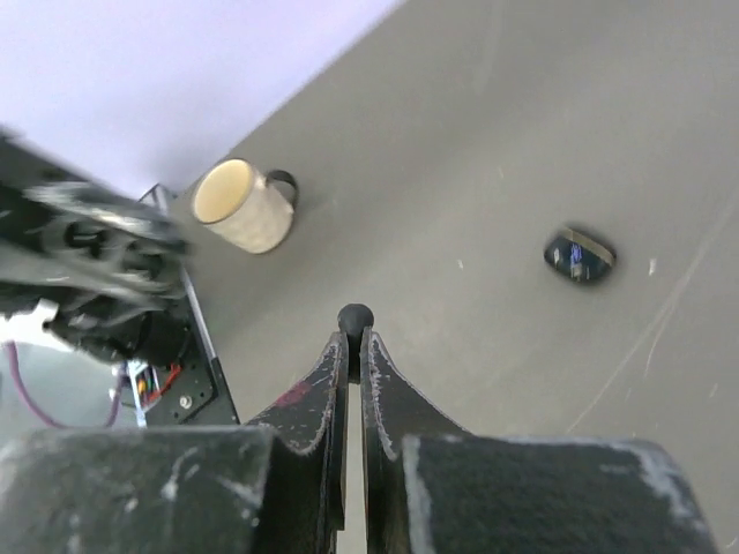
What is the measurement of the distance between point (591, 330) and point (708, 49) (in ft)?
0.98

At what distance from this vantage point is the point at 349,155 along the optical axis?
22.62 inches

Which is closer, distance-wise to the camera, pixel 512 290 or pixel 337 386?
pixel 337 386

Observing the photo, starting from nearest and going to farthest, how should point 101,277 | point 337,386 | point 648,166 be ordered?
point 337,386 → point 101,277 → point 648,166

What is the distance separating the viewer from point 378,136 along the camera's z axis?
0.56 metres

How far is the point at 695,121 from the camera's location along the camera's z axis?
0.40 m

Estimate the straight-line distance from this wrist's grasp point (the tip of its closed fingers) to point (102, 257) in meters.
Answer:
0.14

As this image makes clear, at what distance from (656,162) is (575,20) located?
0.22 meters

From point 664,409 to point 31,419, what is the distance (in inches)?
30.29

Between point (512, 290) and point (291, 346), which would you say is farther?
point (291, 346)

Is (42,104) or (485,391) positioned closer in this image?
(485,391)

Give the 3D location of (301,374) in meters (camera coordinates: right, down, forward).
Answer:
(-0.070, 0.098, 0.473)

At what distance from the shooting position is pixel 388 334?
17.62 inches

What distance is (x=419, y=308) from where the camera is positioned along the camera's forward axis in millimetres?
444

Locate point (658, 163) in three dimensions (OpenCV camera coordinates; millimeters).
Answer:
(257, -104, 398)

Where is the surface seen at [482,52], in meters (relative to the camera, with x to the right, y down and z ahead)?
(0.137, -0.277, 0.545)

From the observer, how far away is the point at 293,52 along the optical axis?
68.2 centimetres

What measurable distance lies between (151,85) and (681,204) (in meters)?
0.66

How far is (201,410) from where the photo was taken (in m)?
0.51

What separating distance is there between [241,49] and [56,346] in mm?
525

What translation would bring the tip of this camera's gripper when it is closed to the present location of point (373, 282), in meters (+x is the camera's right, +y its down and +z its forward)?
(0.008, -0.019, 0.330)

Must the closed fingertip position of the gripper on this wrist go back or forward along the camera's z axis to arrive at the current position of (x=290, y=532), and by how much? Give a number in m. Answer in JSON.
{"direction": "back", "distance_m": 0.110}

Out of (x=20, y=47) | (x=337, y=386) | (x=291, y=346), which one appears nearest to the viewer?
(x=337, y=386)

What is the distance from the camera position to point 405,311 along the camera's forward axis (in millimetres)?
449

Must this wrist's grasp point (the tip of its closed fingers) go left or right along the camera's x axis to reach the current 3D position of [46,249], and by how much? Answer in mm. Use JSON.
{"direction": "left", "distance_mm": 170}

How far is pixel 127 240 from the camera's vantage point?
204mm

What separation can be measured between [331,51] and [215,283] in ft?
1.33
